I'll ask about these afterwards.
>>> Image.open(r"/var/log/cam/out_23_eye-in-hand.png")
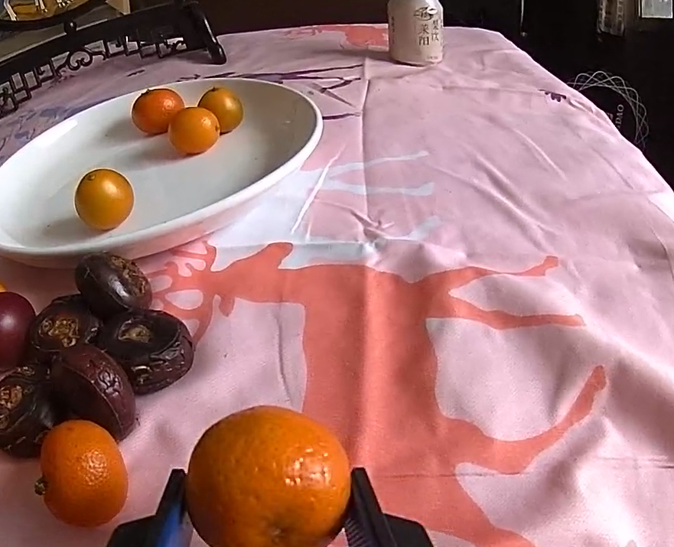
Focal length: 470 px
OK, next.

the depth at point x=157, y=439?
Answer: 0.165 metres from the camera.
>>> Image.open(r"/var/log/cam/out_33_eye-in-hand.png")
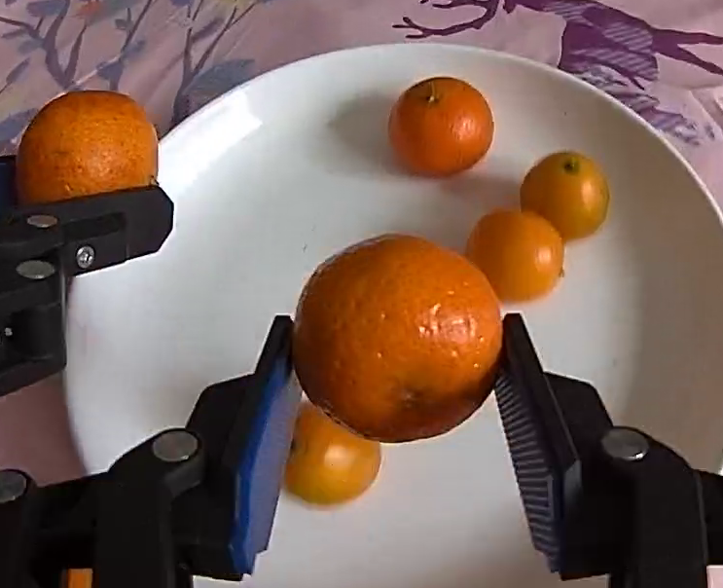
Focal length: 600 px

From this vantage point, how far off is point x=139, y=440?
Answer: Depth: 0.204 metres.
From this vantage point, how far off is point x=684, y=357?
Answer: Maybe 0.195 metres.
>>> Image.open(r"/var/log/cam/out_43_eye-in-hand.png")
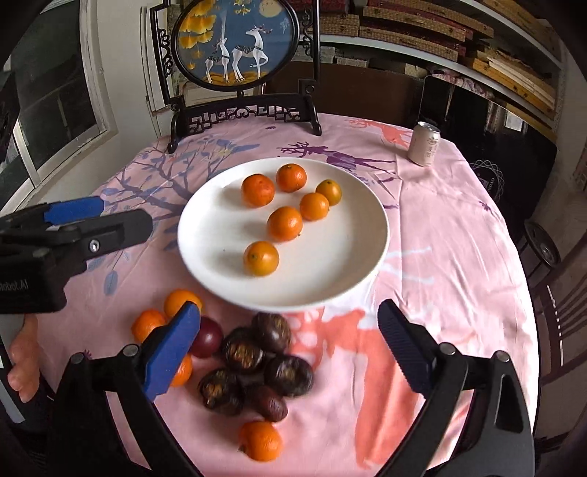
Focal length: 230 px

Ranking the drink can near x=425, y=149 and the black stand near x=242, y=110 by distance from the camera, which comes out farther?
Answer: Probably the black stand.
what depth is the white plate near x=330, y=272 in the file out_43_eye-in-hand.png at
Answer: 0.241 metres.
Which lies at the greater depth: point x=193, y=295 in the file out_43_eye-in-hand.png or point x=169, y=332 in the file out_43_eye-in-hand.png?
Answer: Point x=193, y=295 in the file out_43_eye-in-hand.png, I'd say.
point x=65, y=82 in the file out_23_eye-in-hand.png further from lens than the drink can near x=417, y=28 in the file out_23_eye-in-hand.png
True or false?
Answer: True.
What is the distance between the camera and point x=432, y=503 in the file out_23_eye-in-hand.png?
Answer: It's about 0.143 metres away.
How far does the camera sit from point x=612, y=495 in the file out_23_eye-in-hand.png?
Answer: I'd estimate 0.137 metres.
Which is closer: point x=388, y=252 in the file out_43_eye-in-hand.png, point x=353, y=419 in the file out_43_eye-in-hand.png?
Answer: Point x=353, y=419 in the file out_43_eye-in-hand.png, by the look of it.
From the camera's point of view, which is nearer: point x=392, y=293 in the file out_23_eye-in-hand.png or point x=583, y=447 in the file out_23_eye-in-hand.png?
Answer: Point x=583, y=447 in the file out_23_eye-in-hand.png is closest.
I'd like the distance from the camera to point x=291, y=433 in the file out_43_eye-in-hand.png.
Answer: 0.136 metres.
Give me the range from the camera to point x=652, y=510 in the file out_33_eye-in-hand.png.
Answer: 0.064 metres, roughly.
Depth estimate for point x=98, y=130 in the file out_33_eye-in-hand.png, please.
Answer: I'd say 0.141 metres.
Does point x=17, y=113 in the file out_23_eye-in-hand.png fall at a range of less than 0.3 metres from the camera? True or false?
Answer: False.
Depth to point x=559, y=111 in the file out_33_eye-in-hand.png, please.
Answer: Point x=559, y=111 in the file out_33_eye-in-hand.png sits about 0.249 metres away.
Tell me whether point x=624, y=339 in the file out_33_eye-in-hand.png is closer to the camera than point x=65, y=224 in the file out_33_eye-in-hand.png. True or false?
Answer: False.
